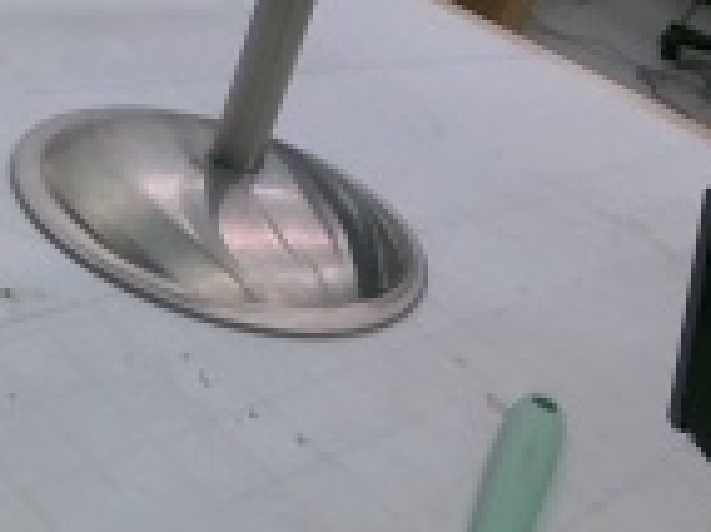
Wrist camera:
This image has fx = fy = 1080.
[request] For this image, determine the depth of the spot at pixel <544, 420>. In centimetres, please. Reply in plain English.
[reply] The spot at pixel <544, 420> sits 32.7 cm from the camera.
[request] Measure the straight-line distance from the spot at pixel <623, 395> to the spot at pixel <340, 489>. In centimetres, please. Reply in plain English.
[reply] Measured point to point, the spot at pixel <623, 395> and the spot at pixel <340, 489> are 12.9 cm apart.
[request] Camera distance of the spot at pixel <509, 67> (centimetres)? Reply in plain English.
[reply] The depth of the spot at pixel <509, 67> is 67.8 cm.
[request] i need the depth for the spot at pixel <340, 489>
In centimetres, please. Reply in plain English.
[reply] The estimated depth of the spot at pixel <340, 489> from the camera is 27.5 cm.
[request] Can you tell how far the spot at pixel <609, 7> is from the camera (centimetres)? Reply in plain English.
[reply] The distance between the lens and the spot at pixel <609, 7> is 401.0 cm.
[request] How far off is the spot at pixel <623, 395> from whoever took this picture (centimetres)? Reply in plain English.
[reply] In camera coordinates, the spot at pixel <623, 395> has a depth of 36.7 cm.
